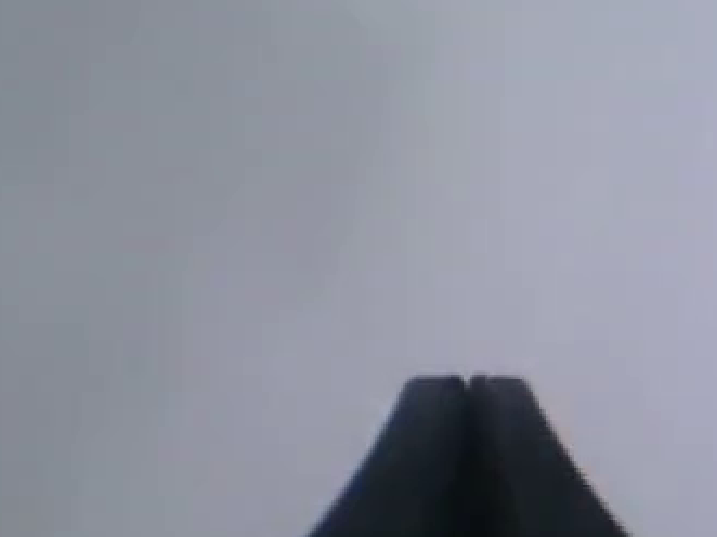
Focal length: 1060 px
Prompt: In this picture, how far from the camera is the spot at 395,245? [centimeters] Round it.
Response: Approximately 35 cm.

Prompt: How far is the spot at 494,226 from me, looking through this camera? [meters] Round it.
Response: Approximately 0.35 m.

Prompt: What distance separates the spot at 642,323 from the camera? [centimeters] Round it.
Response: Approximately 36 cm.

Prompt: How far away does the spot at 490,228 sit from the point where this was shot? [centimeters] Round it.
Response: Approximately 35 cm.

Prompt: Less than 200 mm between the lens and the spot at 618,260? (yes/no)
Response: No.

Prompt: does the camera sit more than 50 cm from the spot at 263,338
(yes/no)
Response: No.

